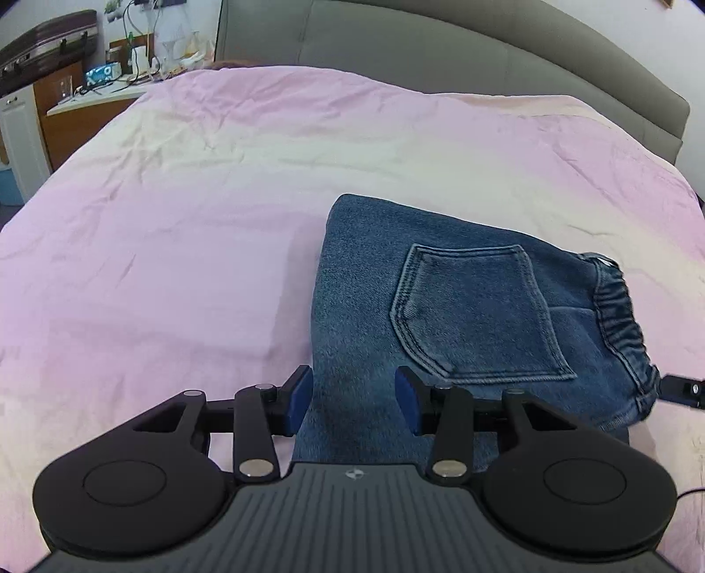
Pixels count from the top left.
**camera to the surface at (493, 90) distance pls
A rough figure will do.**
88 centimetres

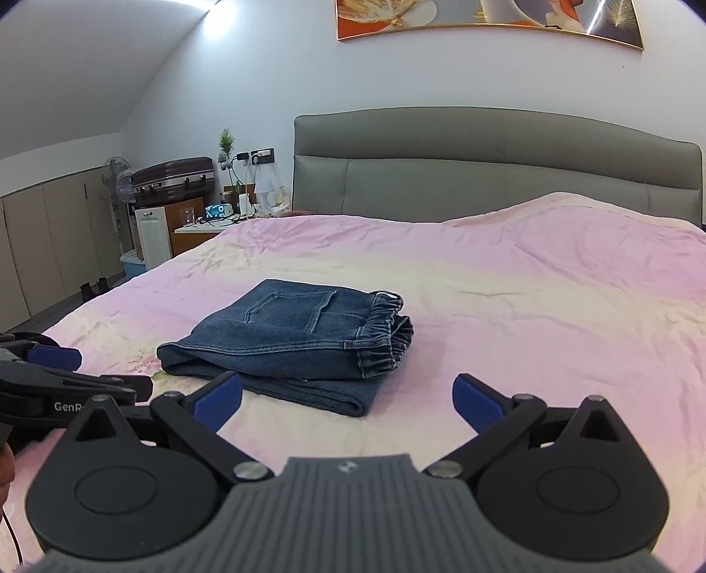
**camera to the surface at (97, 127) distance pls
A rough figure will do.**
226 centimetres

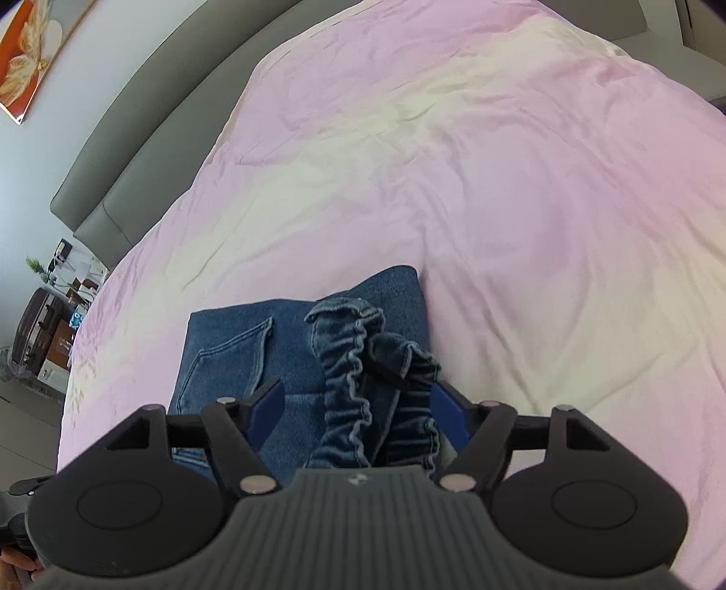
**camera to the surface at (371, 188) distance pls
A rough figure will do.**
41 centimetres

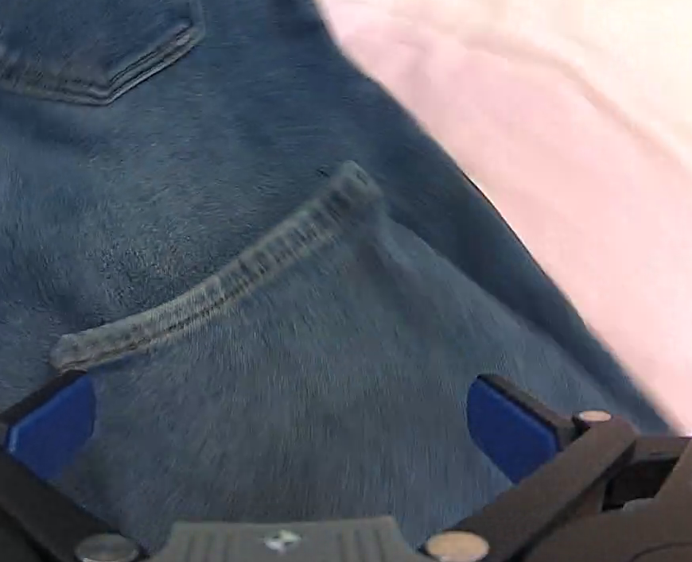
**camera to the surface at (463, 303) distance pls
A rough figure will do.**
26 centimetres

